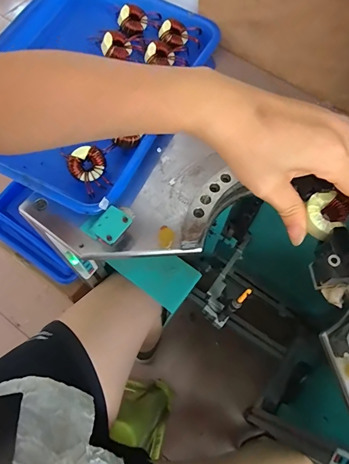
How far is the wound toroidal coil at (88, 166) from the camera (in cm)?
39.1
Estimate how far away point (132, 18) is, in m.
0.467
